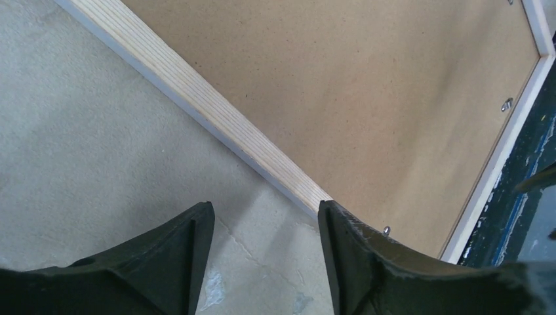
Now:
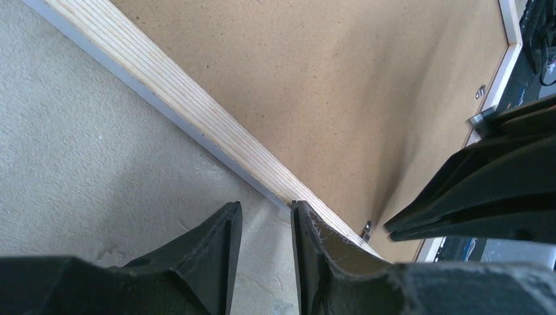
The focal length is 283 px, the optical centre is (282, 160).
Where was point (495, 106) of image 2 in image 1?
[523, 118]
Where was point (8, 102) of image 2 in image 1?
[105, 125]
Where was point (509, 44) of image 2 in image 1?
[541, 56]
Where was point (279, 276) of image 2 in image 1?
[301, 271]
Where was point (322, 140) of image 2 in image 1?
[342, 153]
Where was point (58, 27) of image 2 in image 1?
[139, 69]
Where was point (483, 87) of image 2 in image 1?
[510, 100]
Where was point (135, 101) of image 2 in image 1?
[189, 122]
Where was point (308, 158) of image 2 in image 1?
[329, 169]
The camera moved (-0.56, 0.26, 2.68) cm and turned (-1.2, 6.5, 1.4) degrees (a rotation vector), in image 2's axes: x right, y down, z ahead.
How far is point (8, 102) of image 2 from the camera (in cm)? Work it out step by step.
Same point in image 1: (105, 125)
Lens distortion: small
With the camera's turn undone = (105, 125) rotated by (1.2, -6.5, -1.4) degrees = (55, 121)
Shift in x = 55 − 8 = 47 px
Pixels from centre = 55 − 282 = -227 px
Depth = (focal length × move right − pixels from centre × move ahead) / shift = (283 × (-0.56) − (-227) × 2.68) / 47 = (-158.48 − (-608.36)) / 47 = 449.88 / 47 = 9.6 cm
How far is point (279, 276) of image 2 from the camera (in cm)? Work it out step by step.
Same point in image 1: (301, 271)
Lens distortion: small
With the camera's turn undone = (301, 271) rotated by (1.2, -6.5, -1.4) degrees = (271, 264)
Shift in y = 264 − 276 = -12 px
Pixels from centre = 264 − 160 = 104 px
Depth = (focal length × move down − pixels from centre × move ahead) / shift = (283 × 0.26 − 104 × 2.68) / (-12) = (73.58 − 278.72) / (-12) = -205.14 / (-12) = 17.1 cm
